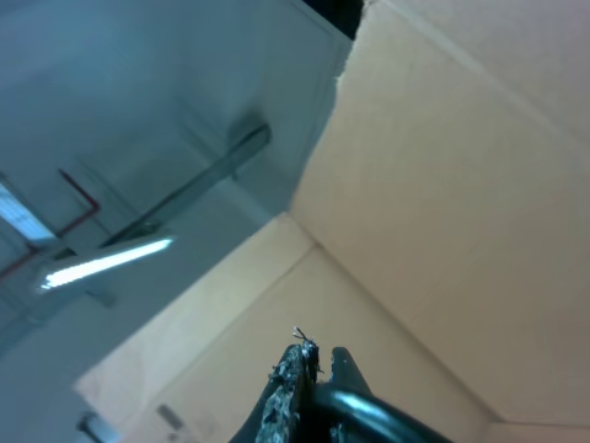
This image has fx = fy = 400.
**Question:** Guess how far pixel (x=409, y=273) is from the lens.
a. 2.14 meters b. 1.33 meters c. 3.43 meters d. 0.83 meters
**Answer:** d

**Question:** Distance of pixel (x=32, y=187) from the lens?
a. 1.84 meters b. 3.17 meters
**Answer:** b

**Question:** From the camera, how far is pixel (x=65, y=318)?
a. 3.45 meters b. 15.07 meters c. 5.64 meters d. 9.22 meters
**Answer:** a

**Question:** When you look at this photo, can you tell me which of the two, pixel (x=298, y=129) or pixel (x=369, y=123), is positioned farther away from the camera that took it?
a. pixel (x=369, y=123) b. pixel (x=298, y=129)
**Answer:** b

